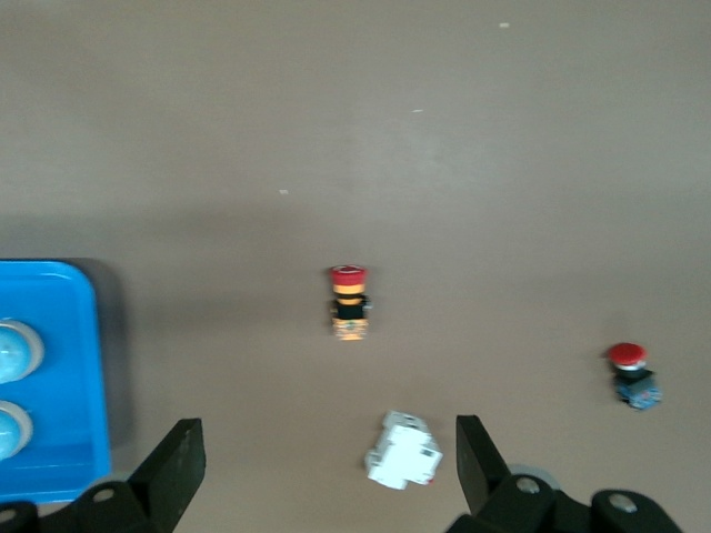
In the hand cam, gripper up or down to aim squarely at the white circuit breaker at <406, 455>?
A) down
B) up
A
Lateral offset direction of the white circuit breaker at <406, 455> relative to the TCP: left or right?
A) right
B) left
A
What's the approach-axis offset to the white circuit breaker at <406, 455> from the fingertips?
A) 0.308 m
B) 0.151 m
C) 0.627 m
A
